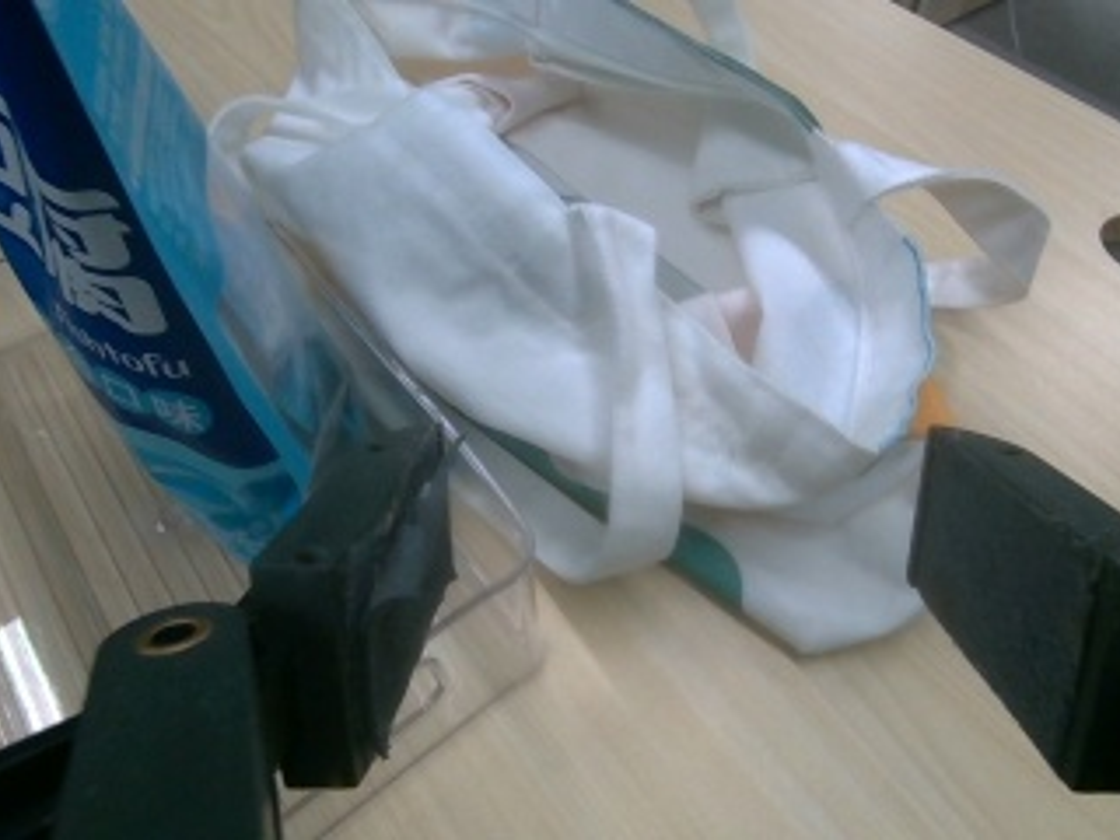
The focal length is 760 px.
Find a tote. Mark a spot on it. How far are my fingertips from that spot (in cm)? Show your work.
Where the fingertips would meet: pixel (671, 464), depth ≈ 11.2 cm
Tote: pixel (589, 218), depth ≈ 23.1 cm
Ahead = object depth − fingertip depth = 23.1 − 11.2 = 11.9 cm
Right of the fingertips ≈ -1.5 cm
Down from the fingertips ≈ -6.8 cm
Straight-line distance = √(ahead² + right² + down²) = √(11.9² + (-1.5)² + (-6.8)²) = 13.8 cm
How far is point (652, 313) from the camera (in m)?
0.23
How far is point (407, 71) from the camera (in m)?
0.37
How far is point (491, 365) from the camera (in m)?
0.23
